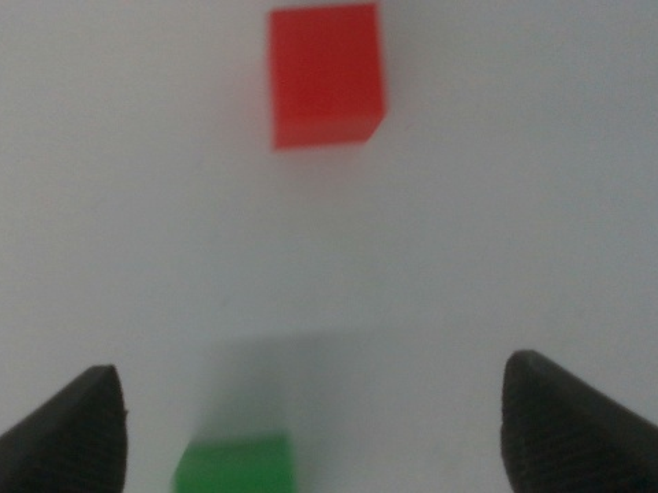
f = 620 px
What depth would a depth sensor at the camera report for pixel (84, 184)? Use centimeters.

Pixel (84, 184) sits about 31.2cm away.

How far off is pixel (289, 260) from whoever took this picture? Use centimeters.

It's about 31.9cm away.

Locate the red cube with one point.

(326, 71)

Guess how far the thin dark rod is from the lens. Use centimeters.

I can't answer that: there isn't a thin dark rod in the photo.

